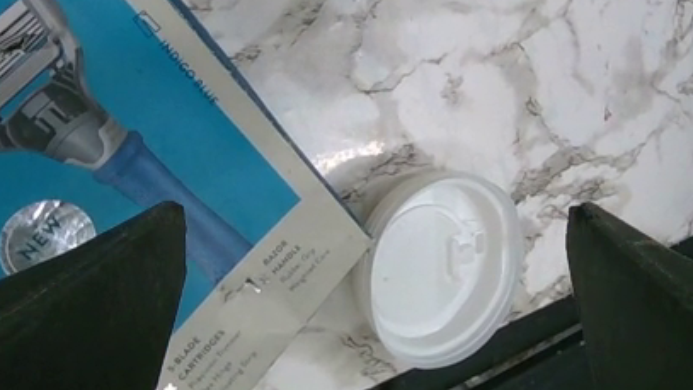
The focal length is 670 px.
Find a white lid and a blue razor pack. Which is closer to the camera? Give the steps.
White lid: pixel (440, 276), depth ≈ 32.5 cm
Blue razor pack: pixel (46, 94), depth ≈ 20.7 cm
Depths: 20.7 < 32.5
Answer: blue razor pack
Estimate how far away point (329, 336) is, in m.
0.32
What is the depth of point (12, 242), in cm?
20.5
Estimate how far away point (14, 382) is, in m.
0.08
